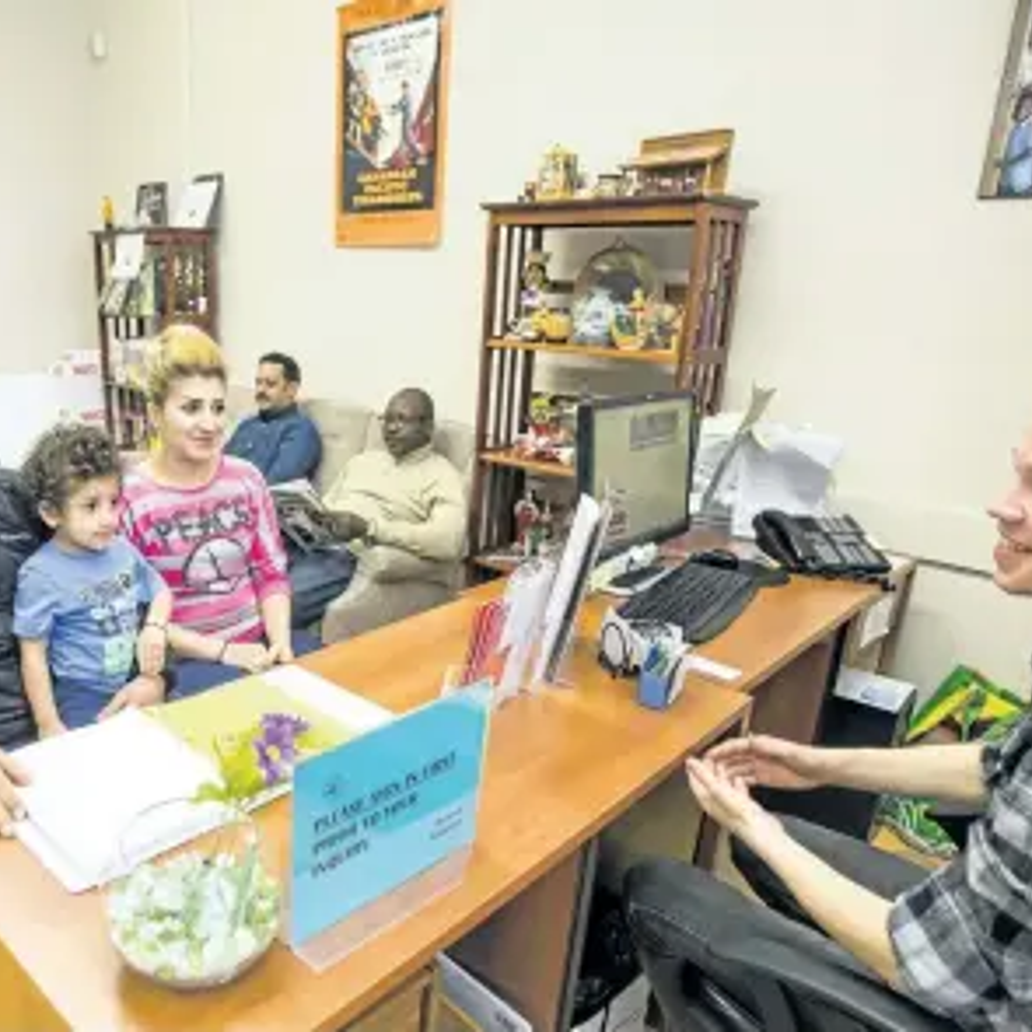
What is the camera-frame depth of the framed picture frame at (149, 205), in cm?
397.9
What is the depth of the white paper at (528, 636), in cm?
117.1
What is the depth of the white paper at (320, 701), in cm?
115.1
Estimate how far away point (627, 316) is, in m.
2.273
